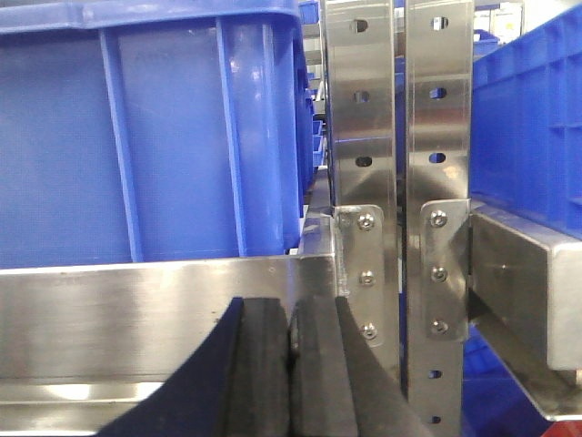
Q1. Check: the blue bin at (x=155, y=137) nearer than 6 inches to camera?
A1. No

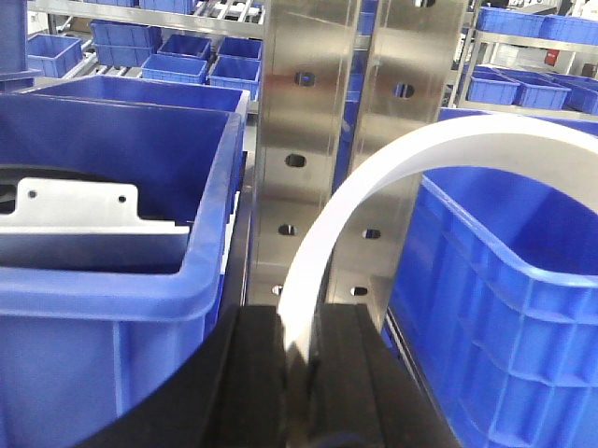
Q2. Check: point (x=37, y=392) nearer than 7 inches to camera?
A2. No

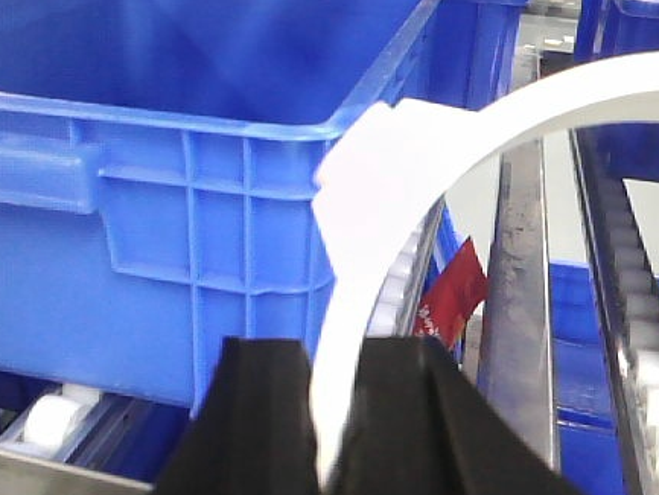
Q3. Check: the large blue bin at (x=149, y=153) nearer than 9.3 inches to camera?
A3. No

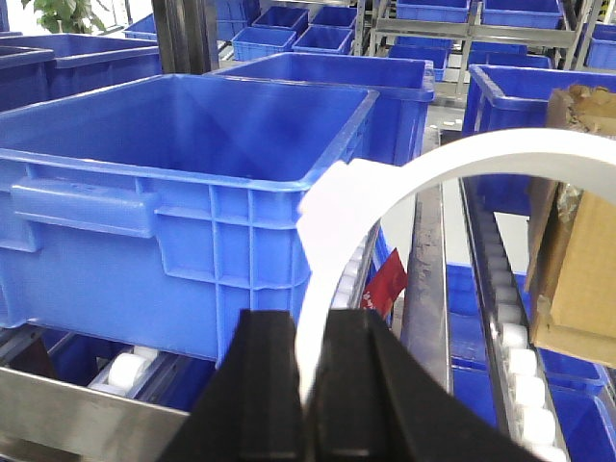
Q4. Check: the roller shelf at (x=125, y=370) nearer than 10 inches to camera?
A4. No

